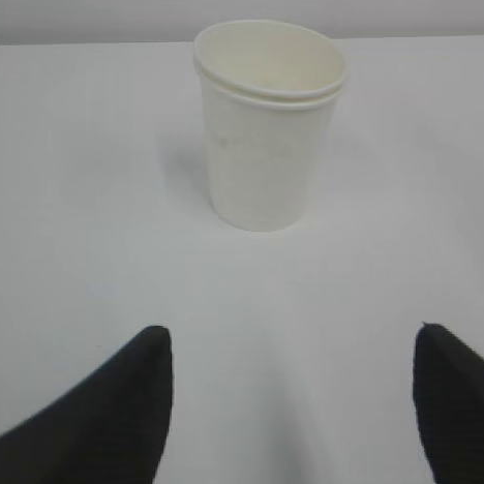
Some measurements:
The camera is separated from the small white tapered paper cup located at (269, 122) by 217 mm.
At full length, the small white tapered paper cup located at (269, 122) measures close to 104 mm.
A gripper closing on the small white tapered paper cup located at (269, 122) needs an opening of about 60 mm.
